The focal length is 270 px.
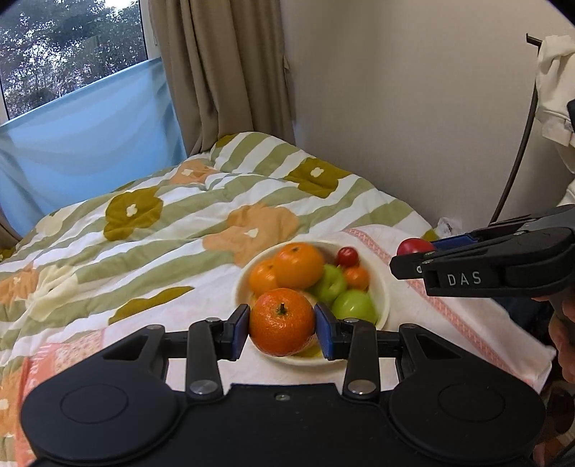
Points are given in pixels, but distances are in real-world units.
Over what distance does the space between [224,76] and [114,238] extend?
2.774 feet

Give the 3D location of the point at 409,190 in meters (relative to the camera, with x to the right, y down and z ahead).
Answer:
(0.512, -0.236, 0.974)

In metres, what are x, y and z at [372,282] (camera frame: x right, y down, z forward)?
(0.122, 0.044, 0.350)

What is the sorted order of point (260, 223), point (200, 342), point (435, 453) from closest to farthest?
point (435, 453) → point (200, 342) → point (260, 223)

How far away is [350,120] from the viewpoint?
1.06 metres

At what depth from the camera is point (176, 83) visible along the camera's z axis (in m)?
0.98

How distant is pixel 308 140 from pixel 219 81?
600mm

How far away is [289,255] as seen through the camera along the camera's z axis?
29.7cm

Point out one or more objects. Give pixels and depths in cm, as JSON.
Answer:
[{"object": "cream bowl", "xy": [383, 287], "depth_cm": 32.7}, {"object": "small mandarin", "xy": [282, 321], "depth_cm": 12.8}]

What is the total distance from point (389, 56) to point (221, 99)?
2.439ft

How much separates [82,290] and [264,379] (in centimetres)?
67.8

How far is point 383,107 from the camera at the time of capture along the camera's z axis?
87.6 cm

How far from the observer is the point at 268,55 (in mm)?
1124

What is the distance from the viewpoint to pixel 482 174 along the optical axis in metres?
0.66

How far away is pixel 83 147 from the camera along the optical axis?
1025 mm

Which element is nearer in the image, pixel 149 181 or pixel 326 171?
pixel 326 171

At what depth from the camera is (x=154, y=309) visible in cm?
37.3

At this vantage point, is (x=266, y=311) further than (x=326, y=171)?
No
